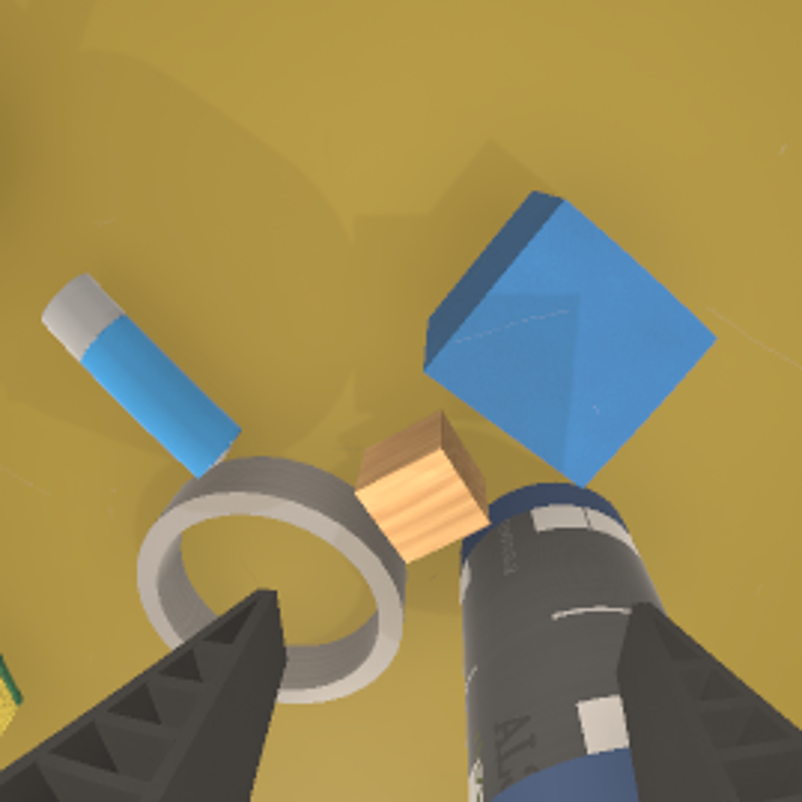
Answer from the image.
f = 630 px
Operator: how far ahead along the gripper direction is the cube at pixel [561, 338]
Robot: 43 millimeters
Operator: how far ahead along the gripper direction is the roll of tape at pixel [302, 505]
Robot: 65 millimeters
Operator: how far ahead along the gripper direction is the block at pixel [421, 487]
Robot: 63 millimeters
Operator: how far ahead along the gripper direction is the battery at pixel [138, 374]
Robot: 68 millimeters
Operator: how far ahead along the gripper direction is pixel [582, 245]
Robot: 43 millimeters
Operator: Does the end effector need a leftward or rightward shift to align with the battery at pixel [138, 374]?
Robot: left
